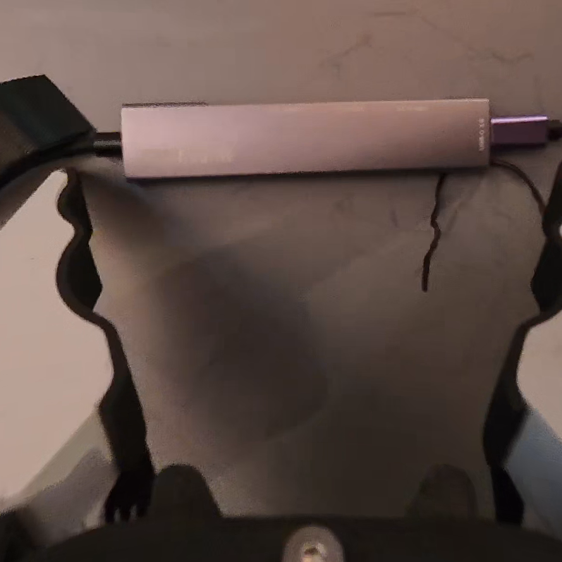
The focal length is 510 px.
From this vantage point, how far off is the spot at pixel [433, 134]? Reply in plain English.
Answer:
From the viewpoint of this photo, the spot at pixel [433, 134] is 142 millimeters away.
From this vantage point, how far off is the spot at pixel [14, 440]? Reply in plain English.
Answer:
From the viewpoint of this photo, the spot at pixel [14, 440] is 70 millimeters away.
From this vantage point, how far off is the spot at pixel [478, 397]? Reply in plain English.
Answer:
From the viewpoint of this photo, the spot at pixel [478, 397] is 168 millimeters away.
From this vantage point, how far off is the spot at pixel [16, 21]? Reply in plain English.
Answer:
From the viewpoint of this photo, the spot at pixel [16, 21] is 136 millimeters away.
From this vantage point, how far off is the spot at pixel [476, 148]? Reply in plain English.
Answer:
From the viewpoint of this photo, the spot at pixel [476, 148] is 143 millimeters away.
